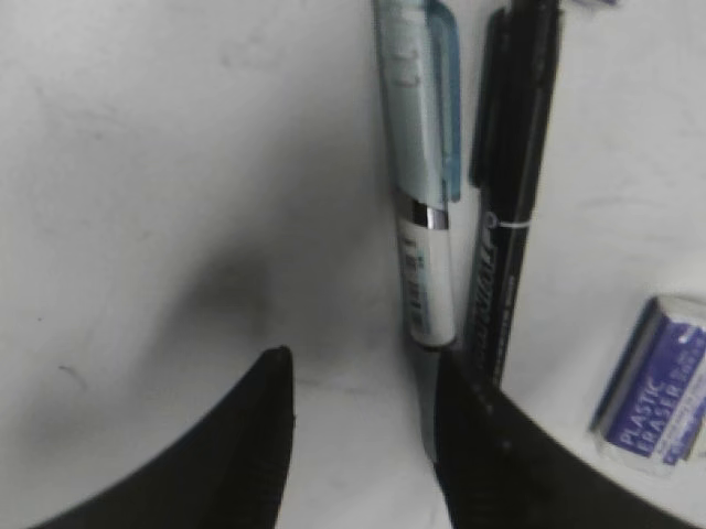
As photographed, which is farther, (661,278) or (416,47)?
(661,278)

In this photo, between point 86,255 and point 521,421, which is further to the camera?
point 86,255

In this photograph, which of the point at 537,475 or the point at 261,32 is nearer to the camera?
the point at 537,475

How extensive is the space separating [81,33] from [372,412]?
0.379ft

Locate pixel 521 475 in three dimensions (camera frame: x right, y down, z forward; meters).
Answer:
(0.022, 0.031, 0.073)

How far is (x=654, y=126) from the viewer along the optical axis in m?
0.130

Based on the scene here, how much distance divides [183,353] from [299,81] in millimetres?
72

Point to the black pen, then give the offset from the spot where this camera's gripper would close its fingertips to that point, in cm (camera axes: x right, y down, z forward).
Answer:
(510, 187), offset (3.2, -4.8, 0.1)

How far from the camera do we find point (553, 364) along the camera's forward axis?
156 mm

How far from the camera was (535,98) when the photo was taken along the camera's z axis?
0.113 meters

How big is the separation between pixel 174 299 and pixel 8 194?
0.040 meters

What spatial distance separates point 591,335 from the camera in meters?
0.153

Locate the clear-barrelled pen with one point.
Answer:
[420, 165]

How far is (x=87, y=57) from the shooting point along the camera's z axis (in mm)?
105

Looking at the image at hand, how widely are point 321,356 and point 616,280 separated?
0.267ft

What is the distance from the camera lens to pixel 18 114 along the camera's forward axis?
4.22 inches

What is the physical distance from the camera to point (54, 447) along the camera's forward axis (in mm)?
142

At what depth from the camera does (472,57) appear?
0.382ft

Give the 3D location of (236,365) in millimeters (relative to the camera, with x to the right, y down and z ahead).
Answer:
(-30, 31, 139)
